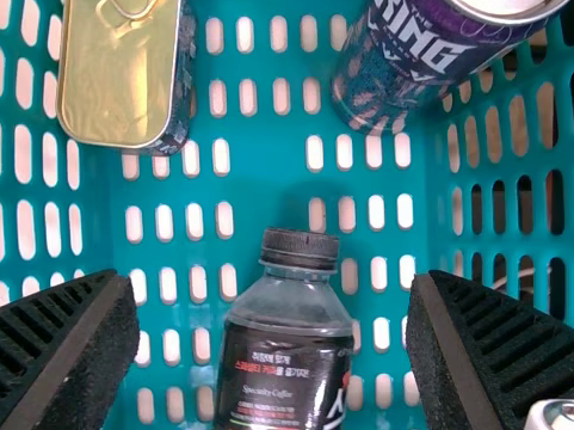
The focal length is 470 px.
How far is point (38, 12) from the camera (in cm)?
21.4
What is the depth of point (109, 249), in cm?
26.9
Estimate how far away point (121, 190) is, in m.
0.272
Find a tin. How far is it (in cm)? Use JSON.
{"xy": [119, 75], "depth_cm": 22.3}
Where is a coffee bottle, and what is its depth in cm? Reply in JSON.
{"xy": [276, 411], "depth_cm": 21.3}
